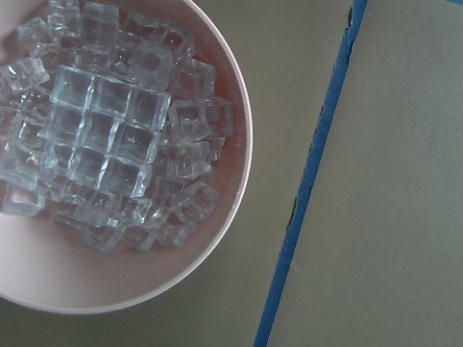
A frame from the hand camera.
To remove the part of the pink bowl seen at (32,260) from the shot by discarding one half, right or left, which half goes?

left

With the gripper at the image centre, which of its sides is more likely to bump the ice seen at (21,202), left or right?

left

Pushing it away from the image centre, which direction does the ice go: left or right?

left

